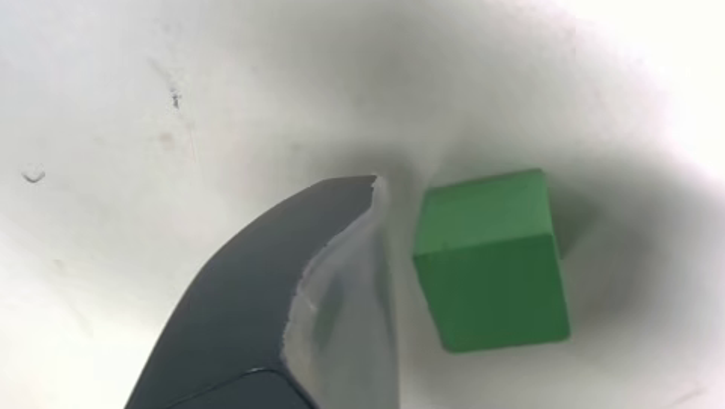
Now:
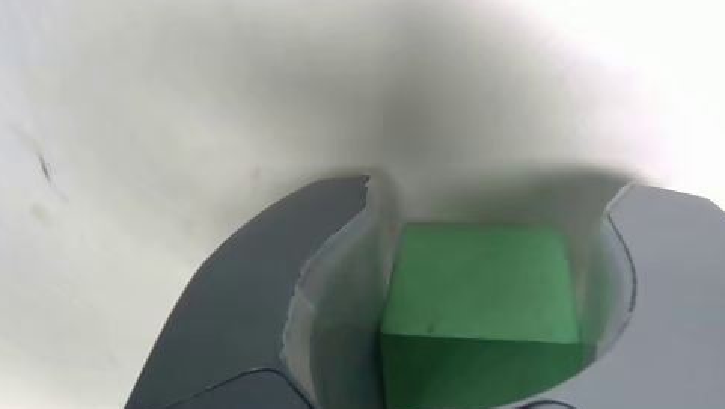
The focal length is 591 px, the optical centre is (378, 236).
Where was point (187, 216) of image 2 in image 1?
[296, 142]
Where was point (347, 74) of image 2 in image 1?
[446, 16]
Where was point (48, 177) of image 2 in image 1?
[178, 108]
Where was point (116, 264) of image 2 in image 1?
[229, 185]
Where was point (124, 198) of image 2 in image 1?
[242, 126]
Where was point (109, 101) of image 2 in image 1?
[237, 40]
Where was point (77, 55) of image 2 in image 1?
out of view
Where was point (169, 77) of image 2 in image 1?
[291, 19]
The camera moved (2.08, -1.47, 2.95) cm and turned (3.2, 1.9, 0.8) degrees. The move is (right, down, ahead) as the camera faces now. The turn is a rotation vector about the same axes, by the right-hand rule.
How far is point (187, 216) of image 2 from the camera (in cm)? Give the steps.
In image 1: (296, 142)
Lens distortion: small
With the camera's turn undone = (296, 142) rotated by (-3.2, -1.9, -0.8) degrees = (276, 176)
Shift in x = 276 - 187 = 89 px
Pixels from centre = 276 - 378 = -102 px
Depth = (focal length * move right - pixels from centre * move ahead) / shift = (591 * 2.08 - (-102) * 2.95) / 89 = (1229.28 - (-300.9)) / 89 = 1530.18 / 89 = 17.2 cm
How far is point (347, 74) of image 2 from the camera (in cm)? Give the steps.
In image 1: (446, 16)
Lens distortion: small
With the camera's turn undone = (446, 16) rotated by (-3.2, -1.9, -0.8) degrees = (422, 53)
Shift in x = 422 - 347 = 75 px
Pixels from centre = 422 - 378 = 44 px
Depth = (focal length * move right - pixels from centre * move ahead) / shift = (591 * 2.08 - 44 * 2.95) / 75 = (1229.28 - 129.8) / 75 = 1099.48 / 75 = 14.7 cm
